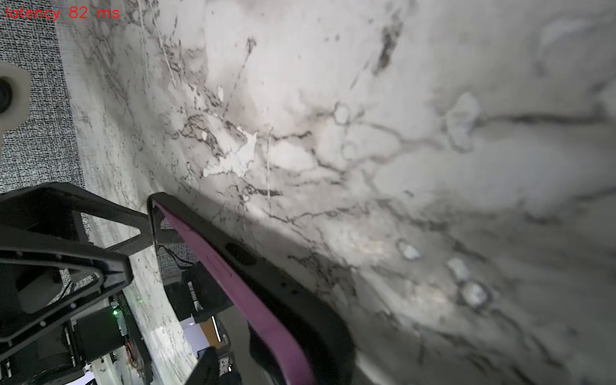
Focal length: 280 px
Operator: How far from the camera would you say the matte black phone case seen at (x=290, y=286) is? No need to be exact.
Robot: 10 centimeters
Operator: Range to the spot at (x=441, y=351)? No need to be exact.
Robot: 7 centimeters
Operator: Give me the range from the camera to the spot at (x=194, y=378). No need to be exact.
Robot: 7 centimeters
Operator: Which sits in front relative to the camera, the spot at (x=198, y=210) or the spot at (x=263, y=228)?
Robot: the spot at (x=263, y=228)
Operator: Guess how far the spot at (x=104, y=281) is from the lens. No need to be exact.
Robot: 13 centimeters
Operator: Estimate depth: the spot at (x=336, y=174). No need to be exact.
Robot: 8 centimeters
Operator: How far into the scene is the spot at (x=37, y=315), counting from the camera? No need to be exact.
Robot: 12 centimeters
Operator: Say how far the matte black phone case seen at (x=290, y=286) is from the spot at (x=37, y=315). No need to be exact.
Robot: 14 centimeters
